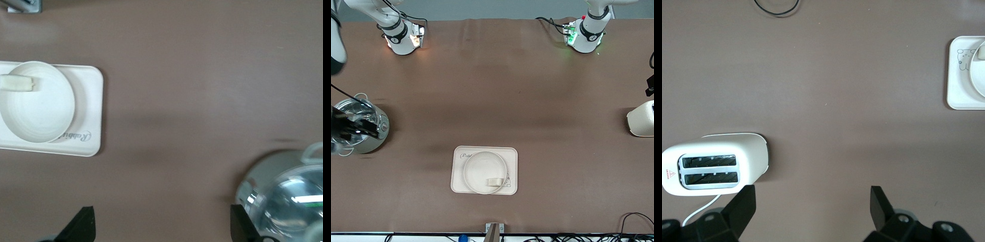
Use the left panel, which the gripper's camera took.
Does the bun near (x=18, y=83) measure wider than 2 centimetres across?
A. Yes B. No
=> A. Yes
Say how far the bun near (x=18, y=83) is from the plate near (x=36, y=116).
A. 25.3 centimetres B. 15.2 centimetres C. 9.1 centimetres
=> C. 9.1 centimetres
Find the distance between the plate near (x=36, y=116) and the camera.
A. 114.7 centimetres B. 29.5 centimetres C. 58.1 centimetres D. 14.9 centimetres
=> C. 58.1 centimetres
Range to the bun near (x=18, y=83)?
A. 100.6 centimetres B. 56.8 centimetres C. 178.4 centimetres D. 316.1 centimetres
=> B. 56.8 centimetres
